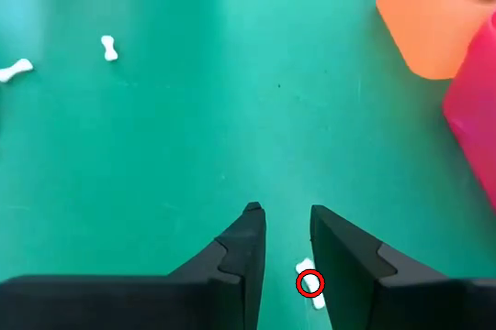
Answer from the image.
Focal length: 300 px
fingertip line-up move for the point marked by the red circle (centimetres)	1.8 right; 6.6 down
